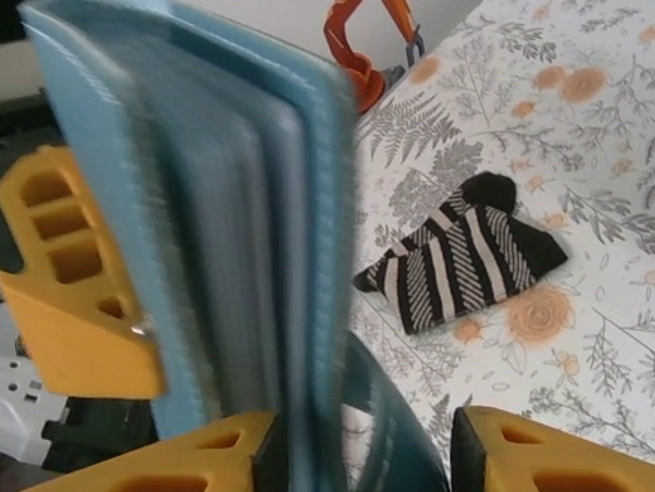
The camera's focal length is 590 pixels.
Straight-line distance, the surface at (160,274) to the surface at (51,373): three inches.
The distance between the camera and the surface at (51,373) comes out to five inches.
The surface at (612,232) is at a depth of sixteen inches.
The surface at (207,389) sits four inches from the camera.
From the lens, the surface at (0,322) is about twenty-nine inches away.
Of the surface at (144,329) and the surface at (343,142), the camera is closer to the surface at (343,142).
